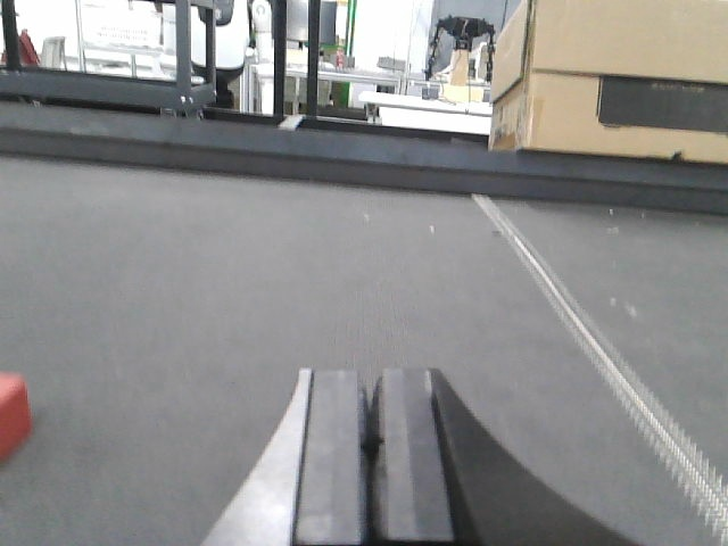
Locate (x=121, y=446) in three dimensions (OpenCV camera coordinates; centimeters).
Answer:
(-13.4, 10.8, 31.0)

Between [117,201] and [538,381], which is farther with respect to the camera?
[117,201]

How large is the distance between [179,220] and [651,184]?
718mm

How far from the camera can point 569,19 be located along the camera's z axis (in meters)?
0.845

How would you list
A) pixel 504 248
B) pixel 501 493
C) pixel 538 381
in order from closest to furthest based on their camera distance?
pixel 501 493
pixel 538 381
pixel 504 248

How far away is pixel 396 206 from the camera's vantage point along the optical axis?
83.0 centimetres

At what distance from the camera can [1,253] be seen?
1.800 feet

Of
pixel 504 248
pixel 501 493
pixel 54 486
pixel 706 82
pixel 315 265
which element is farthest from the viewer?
pixel 706 82

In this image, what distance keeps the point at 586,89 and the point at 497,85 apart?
0.781 feet

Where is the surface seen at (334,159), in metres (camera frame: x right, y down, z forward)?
(-0.049, -0.147, 0.909)

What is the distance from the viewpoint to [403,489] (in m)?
0.087

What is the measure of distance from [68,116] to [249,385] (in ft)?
2.335

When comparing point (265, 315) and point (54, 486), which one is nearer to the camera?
point (54, 486)

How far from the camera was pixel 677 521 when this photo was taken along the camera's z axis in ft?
0.956

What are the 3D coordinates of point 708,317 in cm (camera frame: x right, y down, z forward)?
(32.5, 6.5, 54.0)

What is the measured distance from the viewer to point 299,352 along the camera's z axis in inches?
16.59

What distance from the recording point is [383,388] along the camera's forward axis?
113 millimetres

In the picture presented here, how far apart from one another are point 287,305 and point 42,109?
2.134 ft

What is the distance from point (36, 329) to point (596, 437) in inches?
15.64

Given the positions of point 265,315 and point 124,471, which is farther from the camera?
point 265,315

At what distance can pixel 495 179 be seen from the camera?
91.0cm

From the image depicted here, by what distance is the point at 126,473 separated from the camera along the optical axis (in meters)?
0.292

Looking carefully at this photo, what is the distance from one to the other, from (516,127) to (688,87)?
25.8 cm
